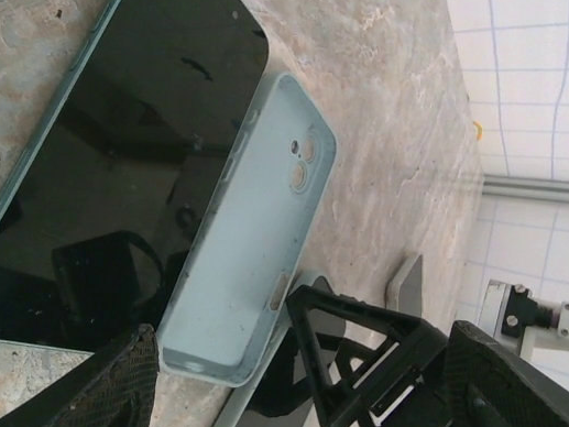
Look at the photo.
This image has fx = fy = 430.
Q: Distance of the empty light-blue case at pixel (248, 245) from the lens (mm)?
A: About 218 mm from the camera.
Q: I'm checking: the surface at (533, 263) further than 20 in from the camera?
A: yes
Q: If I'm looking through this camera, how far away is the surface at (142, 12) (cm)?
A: Looks like 14.1 cm.
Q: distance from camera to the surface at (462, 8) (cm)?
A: Roughly 47.2 cm from the viewpoint.
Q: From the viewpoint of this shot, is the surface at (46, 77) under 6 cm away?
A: no
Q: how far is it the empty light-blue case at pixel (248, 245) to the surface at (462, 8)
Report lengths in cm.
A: 41.8 cm or so.
